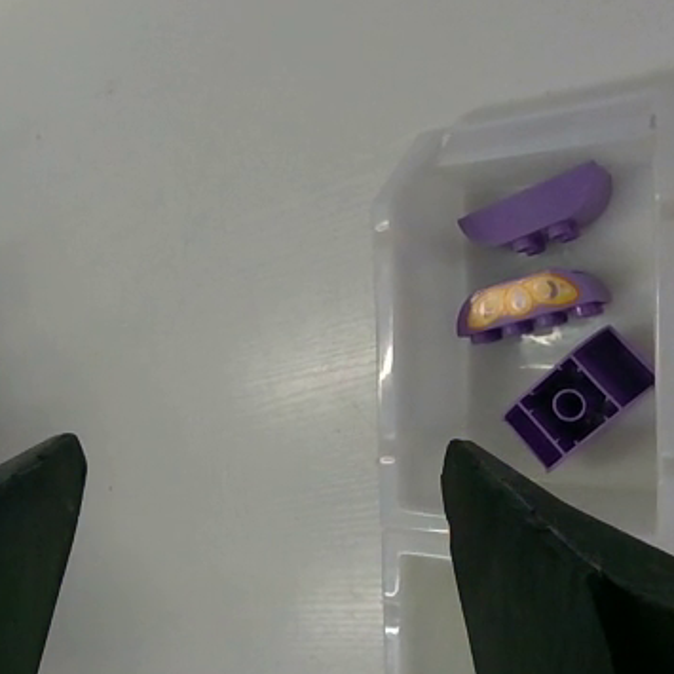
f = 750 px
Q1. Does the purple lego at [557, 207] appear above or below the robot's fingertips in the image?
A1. In the image, the purple lego at [557, 207] is above the robot's fingertips.

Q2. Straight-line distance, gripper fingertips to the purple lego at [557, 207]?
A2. 221 millimeters from the fingertips.

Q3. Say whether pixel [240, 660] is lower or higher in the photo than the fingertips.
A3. In the photo, pixel [240, 660] appears lower than the fingertips.

